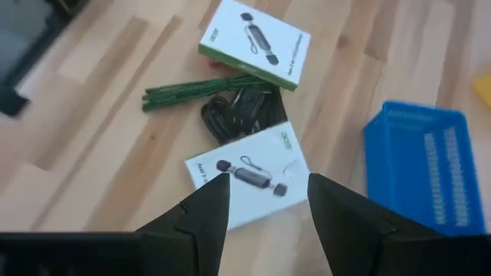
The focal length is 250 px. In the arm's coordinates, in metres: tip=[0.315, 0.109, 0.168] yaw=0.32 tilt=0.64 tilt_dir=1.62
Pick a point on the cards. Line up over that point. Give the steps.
Cards: at (249, 175)
Going straight down, the gripper lands at: (224, 195)
Error right in the image ≈ 0.021 m
Error up in the image ≈ 0.019 m
Image right, in the arm's axes = (cos(yaw), sin(yaw)) = (cos(0.32), sin(0.32)) = (0.949, 0.315)
Image up, in the arm's axes = (-sin(yaw), cos(yaw)) = (-0.315, 0.949)
Move = error right × image right + error up × image up = 0.021 × (0.949, 0.315) + 0.019 × (-0.315, 0.949) = (0.014, 0.025) m
Target = tip + move = (0.315, 0.109) + (0.014, 0.025) = (0.329, 0.134) m
Distance to move = √(0.014² + 0.025²) = 0.029 m
Already lined up (within 0.02 m)? 0.029 ≥ 0.02, so no
